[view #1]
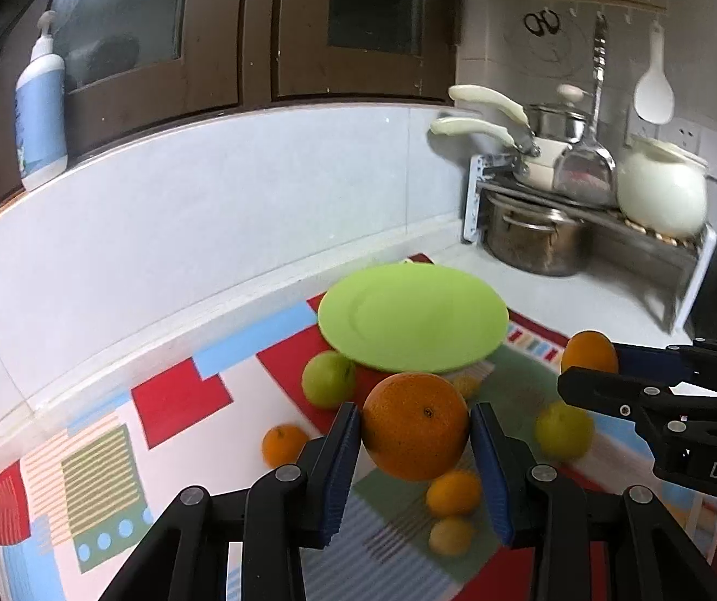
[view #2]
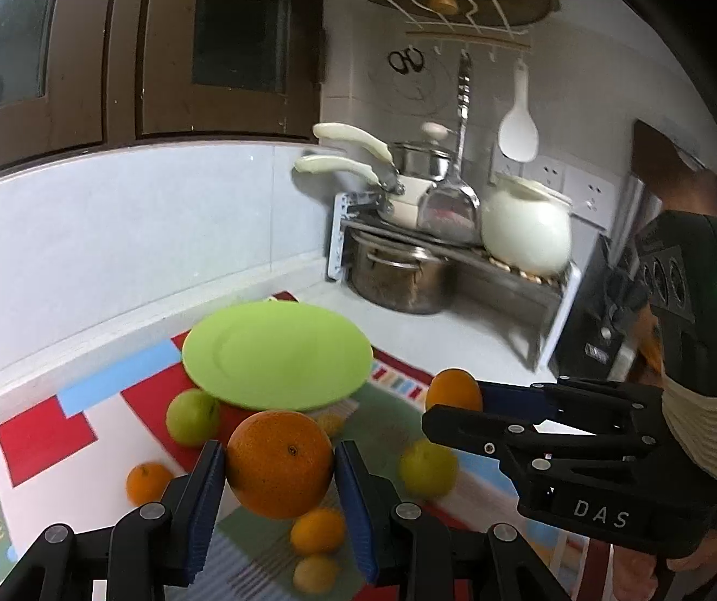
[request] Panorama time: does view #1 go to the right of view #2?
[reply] No
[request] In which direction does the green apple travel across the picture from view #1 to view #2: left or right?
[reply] Left
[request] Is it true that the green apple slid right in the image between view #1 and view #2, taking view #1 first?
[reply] No
